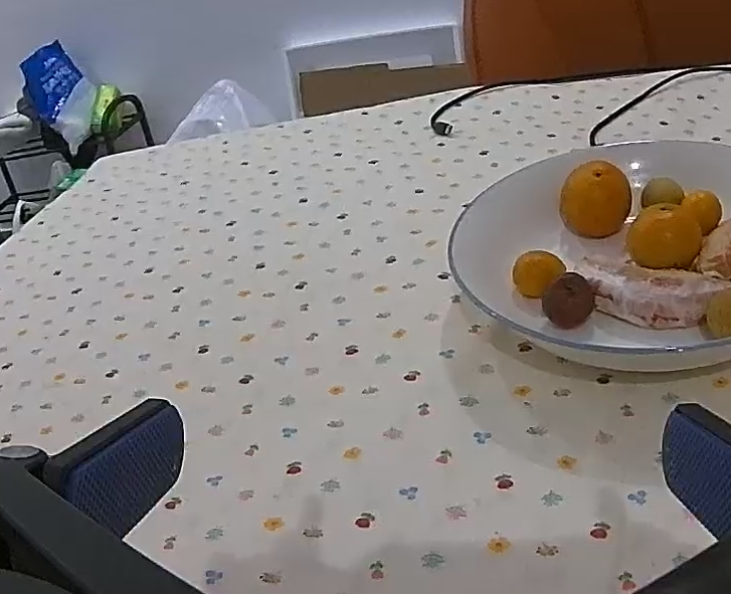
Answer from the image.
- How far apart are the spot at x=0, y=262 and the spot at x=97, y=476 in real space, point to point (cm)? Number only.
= 56.1
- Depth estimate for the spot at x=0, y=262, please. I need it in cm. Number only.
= 59.2
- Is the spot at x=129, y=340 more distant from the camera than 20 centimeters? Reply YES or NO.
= YES
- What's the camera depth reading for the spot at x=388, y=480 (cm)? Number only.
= 30.3
